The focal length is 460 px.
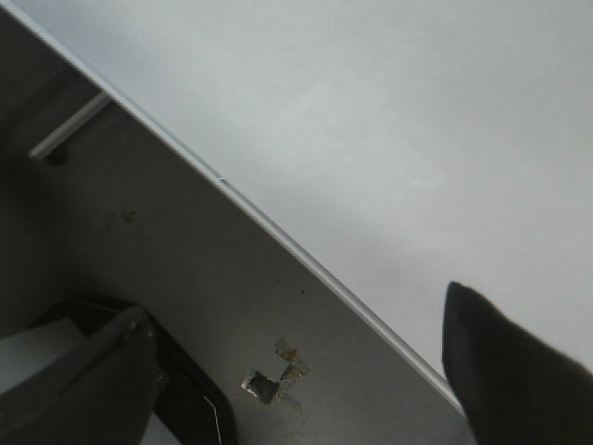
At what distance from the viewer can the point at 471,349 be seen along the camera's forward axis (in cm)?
9.8

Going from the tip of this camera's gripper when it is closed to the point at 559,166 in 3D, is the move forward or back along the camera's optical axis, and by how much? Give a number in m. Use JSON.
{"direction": "forward", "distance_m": 0.163}

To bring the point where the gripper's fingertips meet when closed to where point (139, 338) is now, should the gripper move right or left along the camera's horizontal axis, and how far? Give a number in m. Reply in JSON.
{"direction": "left", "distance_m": 0.037}

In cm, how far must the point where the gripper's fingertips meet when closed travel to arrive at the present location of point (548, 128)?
23.1

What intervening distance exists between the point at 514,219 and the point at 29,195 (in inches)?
46.11

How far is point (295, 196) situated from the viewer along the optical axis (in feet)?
1.405

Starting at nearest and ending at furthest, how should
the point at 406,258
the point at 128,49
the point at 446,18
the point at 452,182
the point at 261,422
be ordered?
1. the point at 446,18
2. the point at 452,182
3. the point at 406,258
4. the point at 128,49
5. the point at 261,422

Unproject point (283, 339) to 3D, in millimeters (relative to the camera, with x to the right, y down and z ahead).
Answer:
(-23, 296, 1057)

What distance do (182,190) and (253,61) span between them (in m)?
0.832

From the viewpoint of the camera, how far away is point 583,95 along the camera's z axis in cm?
25.5

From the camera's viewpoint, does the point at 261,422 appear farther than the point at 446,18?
Yes

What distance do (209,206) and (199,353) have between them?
0.355 meters

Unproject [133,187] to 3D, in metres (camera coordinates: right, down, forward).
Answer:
(-0.408, -0.062, 1.169)

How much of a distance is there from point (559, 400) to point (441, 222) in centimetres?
28.7

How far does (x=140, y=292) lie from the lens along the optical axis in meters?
1.087

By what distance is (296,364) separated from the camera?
1.041 m

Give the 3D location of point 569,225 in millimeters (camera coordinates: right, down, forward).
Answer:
(174, 9, 292)

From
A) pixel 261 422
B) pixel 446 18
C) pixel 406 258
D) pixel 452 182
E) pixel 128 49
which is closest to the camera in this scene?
pixel 446 18

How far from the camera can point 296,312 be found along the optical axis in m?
1.076

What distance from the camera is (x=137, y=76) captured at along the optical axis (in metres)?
0.473

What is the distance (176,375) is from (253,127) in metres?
0.677

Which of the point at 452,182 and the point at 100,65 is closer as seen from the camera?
the point at 452,182

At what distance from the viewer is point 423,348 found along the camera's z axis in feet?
1.378

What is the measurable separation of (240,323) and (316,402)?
24.4 centimetres

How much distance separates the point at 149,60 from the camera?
0.449 m

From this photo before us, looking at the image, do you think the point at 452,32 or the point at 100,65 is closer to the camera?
the point at 452,32

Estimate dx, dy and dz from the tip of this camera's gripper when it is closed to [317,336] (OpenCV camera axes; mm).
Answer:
(52, 256, 943)
